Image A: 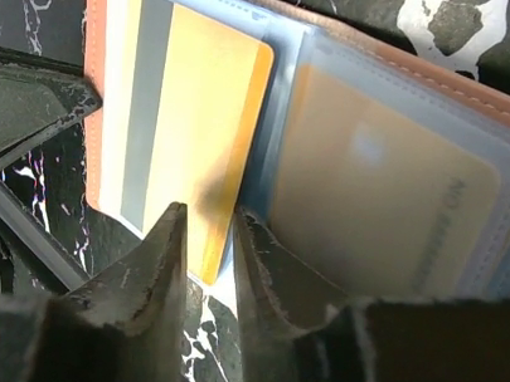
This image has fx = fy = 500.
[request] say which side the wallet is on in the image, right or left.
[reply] right
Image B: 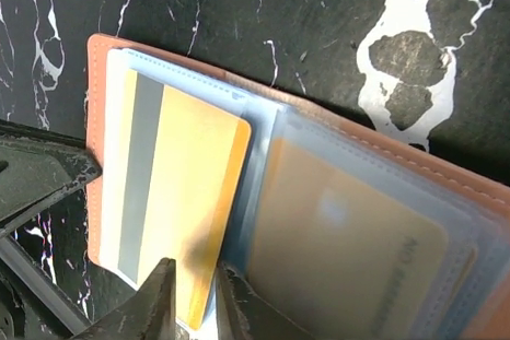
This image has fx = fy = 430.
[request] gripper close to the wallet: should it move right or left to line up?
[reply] right
